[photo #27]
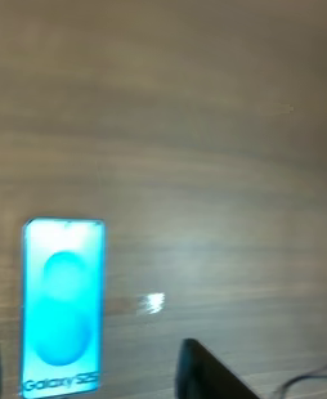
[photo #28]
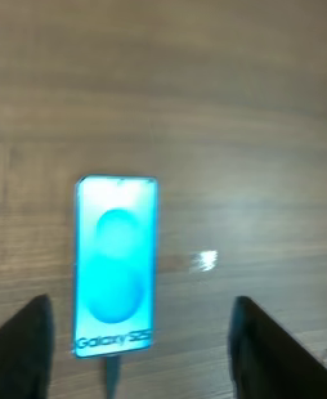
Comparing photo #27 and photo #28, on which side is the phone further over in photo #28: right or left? right
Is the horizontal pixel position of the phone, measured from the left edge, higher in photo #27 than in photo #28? no
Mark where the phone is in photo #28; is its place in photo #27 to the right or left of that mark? left
